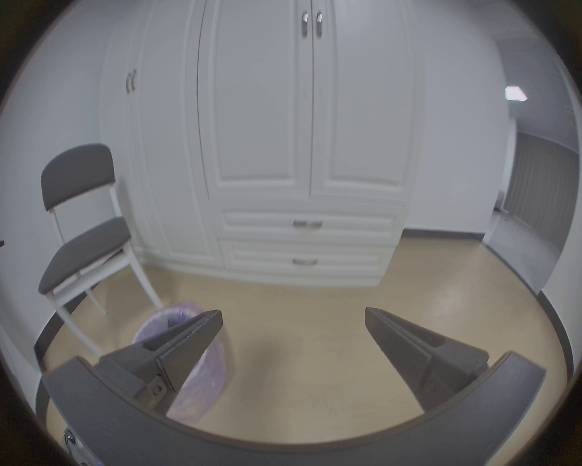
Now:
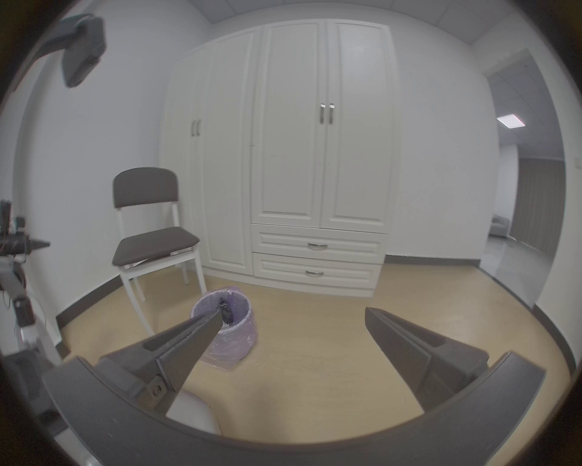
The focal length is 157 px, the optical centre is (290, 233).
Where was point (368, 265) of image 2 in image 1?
[378, 247]
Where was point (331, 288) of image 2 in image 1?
[328, 278]
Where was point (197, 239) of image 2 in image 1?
[129, 237]
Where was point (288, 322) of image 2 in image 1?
[273, 333]
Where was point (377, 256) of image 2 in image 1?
[391, 235]
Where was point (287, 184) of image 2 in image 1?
[255, 131]
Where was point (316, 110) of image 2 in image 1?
[297, 25]
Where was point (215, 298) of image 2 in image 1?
[162, 322]
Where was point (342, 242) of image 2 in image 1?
[343, 218]
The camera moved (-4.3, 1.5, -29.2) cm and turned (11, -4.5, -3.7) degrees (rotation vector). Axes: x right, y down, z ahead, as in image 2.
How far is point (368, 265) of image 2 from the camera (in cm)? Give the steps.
Same point in image 1: (378, 247)
Lens distortion: too large to triangulate
Estimated depth ≈ 85.6 cm
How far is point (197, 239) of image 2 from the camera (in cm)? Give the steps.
Same point in image 1: (129, 237)
Lens distortion: too large to triangulate
Estimated depth ≈ 66.0 cm
